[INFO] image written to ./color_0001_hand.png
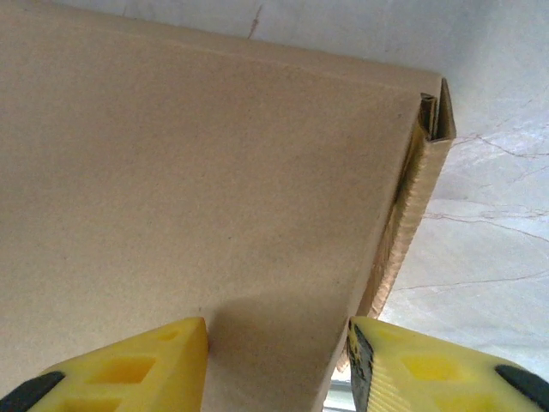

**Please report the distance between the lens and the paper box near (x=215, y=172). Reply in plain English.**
The paper box near (x=215, y=172) is at a depth of 0.097 m.

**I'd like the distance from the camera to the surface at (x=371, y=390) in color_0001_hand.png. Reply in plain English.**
From the look of it, the surface at (x=371, y=390) in color_0001_hand.png is 0.072 m from the camera.

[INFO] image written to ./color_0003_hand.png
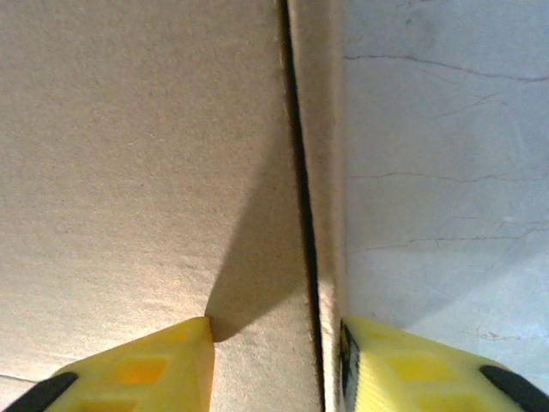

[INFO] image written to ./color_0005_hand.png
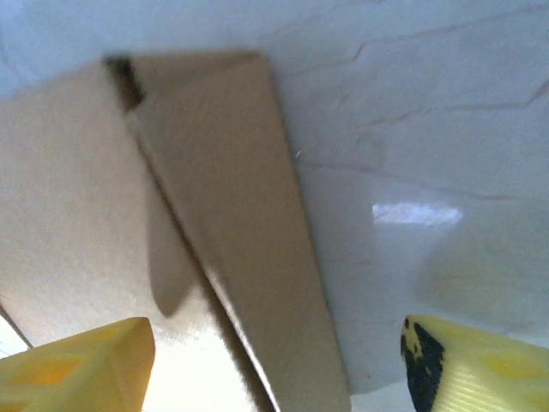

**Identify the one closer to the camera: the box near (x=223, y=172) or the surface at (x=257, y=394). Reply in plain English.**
Checking the box near (x=223, y=172) against the surface at (x=257, y=394), the one with less depth is the box near (x=223, y=172).

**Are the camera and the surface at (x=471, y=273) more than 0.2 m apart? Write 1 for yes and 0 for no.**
0

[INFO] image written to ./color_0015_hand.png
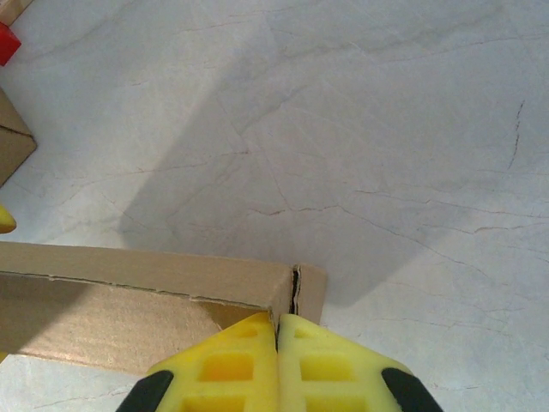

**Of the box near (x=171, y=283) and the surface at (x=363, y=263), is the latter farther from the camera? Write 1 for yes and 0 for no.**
1

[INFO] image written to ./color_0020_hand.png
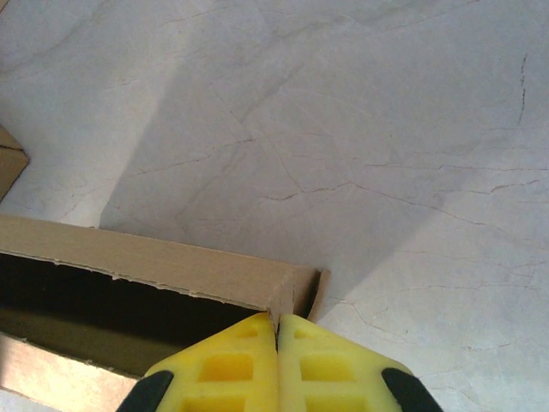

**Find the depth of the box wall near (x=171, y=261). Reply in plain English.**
The image puts the box wall near (x=171, y=261) at a depth of 0.108 m.

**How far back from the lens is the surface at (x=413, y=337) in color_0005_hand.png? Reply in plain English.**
In camera coordinates, the surface at (x=413, y=337) in color_0005_hand.png has a depth of 0.086 m.

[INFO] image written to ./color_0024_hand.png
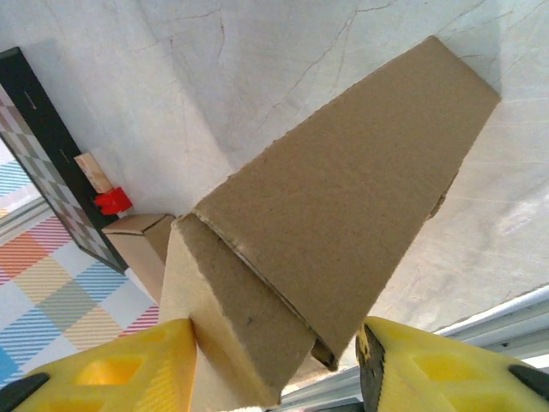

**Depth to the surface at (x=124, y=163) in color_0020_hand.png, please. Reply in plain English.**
The surface at (x=124, y=163) in color_0020_hand.png sits 0.289 m from the camera.

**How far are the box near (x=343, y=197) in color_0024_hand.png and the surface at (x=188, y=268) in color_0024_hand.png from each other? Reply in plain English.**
The surface at (x=188, y=268) in color_0024_hand.png lies at a distance from the box near (x=343, y=197) in color_0024_hand.png of about 0.042 m.

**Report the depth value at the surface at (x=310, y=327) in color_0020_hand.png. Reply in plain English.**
The image puts the surface at (x=310, y=327) in color_0020_hand.png at a depth of 0.082 m.

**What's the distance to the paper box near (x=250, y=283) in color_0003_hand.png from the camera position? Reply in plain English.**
The paper box near (x=250, y=283) in color_0003_hand.png appears at a camera distance of 0.091 m.

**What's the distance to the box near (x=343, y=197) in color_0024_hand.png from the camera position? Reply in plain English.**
The camera is separated from the box near (x=343, y=197) in color_0024_hand.png by 0.086 m.

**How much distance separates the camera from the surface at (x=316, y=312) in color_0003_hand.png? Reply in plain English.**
The z-distance from the camera to the surface at (x=316, y=312) in color_0003_hand.png is 0.091 m.

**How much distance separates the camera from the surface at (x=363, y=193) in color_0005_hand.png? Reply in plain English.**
From the look of it, the surface at (x=363, y=193) in color_0005_hand.png is 0.090 m from the camera.

